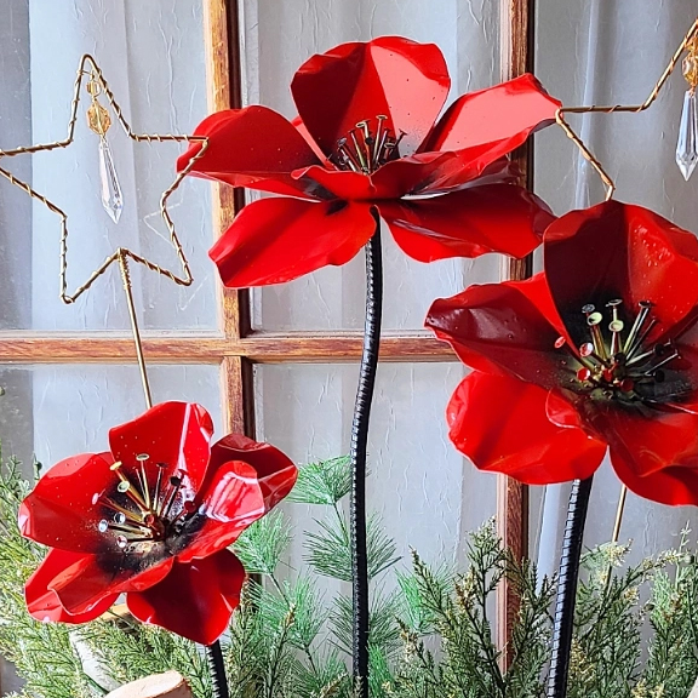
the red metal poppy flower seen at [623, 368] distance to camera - 51.9 cm
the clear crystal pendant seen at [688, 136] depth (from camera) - 59.0 cm
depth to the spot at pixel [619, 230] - 52.5 cm
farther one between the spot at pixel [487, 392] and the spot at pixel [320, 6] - the spot at pixel [320, 6]
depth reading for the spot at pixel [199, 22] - 76.8 cm
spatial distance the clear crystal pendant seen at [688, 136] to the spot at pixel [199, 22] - 35.8 cm
